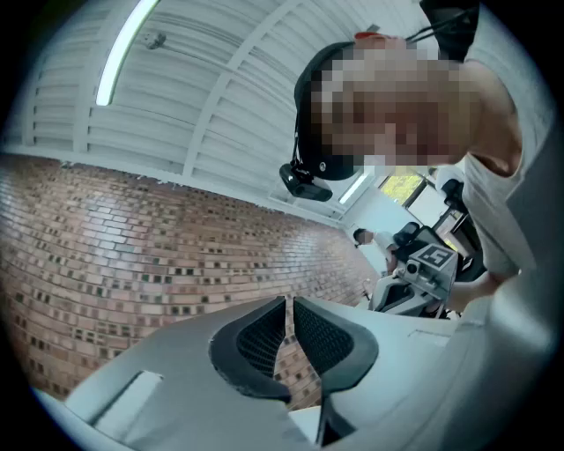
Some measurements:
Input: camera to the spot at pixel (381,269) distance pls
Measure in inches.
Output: About 90.6 inches
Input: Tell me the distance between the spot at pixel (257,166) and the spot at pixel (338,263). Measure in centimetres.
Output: About 183.7 centimetres
